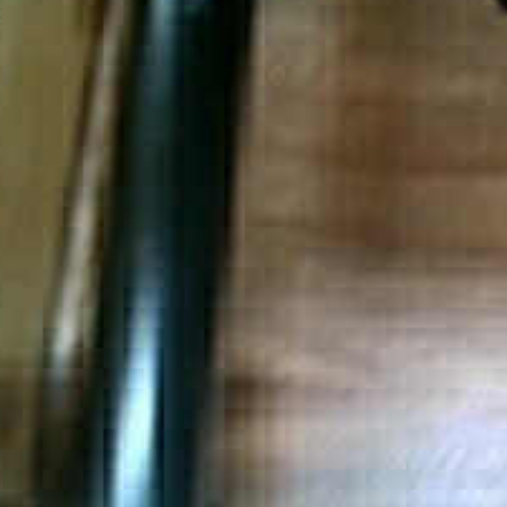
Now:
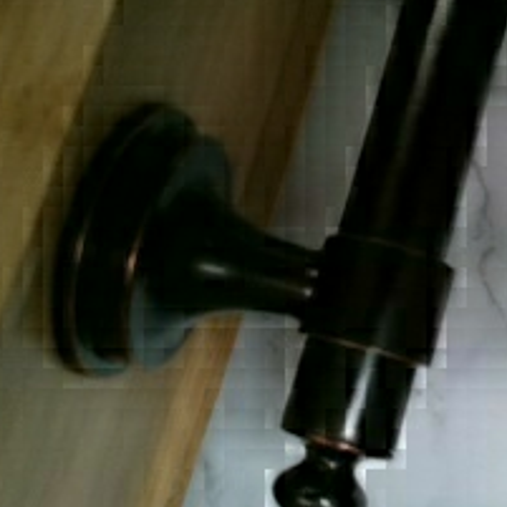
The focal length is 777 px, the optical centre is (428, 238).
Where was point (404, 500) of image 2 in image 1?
out of view
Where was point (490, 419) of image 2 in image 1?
out of view
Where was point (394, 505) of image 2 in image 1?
out of view
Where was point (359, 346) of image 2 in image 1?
out of view
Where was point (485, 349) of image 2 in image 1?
out of view
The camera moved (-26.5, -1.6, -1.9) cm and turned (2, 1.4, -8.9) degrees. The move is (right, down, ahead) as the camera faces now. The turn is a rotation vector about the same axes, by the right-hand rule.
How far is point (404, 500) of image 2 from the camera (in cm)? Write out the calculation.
In image 1: out of view, so can't triangulate
Depth ~ 21.8 cm
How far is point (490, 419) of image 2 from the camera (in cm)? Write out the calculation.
In image 1: out of view, so can't triangulate
Depth ~ 22.3 cm
